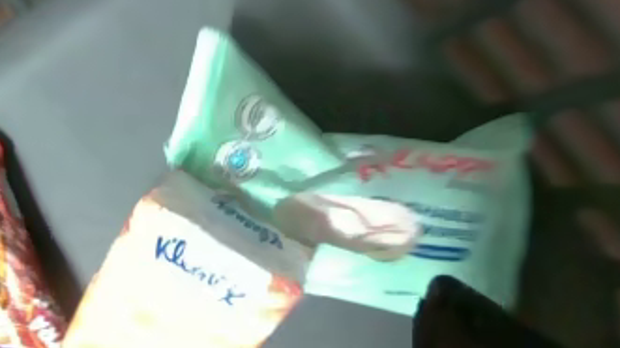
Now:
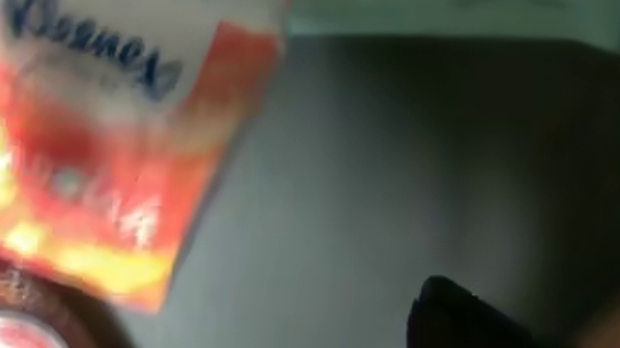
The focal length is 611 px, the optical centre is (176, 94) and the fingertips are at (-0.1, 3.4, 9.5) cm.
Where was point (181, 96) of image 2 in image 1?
[240, 314]
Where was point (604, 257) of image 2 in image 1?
out of view
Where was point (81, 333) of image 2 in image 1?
out of view
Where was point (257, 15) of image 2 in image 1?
[293, 274]
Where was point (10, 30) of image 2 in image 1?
[154, 254]
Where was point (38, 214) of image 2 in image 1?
out of view
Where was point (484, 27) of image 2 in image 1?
[403, 309]
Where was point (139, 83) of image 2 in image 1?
[221, 299]
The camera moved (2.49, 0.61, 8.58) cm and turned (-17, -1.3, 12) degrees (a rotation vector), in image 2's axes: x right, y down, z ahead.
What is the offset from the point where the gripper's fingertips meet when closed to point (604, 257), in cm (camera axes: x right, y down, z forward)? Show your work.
Match in image 1: out of view, so can't triangulate
Estimated depth ≈ 14.3 cm
Right of the camera ≈ 10.2 cm
Down from the camera ≈ 3.9 cm
From the fingertips = (right, down, depth) − fingertips = (10.2, 3.9, 14.3) − (-0.1, 3.4, 9.5) = (10.3, 0.5, 4.8) cm
Between the fingers? no
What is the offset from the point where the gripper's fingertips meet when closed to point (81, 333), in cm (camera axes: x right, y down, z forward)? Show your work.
Match in image 1: out of view, so can't triangulate
Estimated depth ≈ 15.1 cm
Right of the camera = (x − centre x) × depth / focal length = (81 − 176) × 15.1 / 611 = -2.3 cm
Down from the camera = (y − centre y) × depth / focal length = (333 − 94) × 15.1 / 611 = 5.9 cm
From the fingertips = (right, down, depth) − fingertips = (-2.3, 5.9, 15.1) − (-0.1, 3.4, 9.5) = (-2.2, 2.5, 5.6) cm
Between the fingers? no
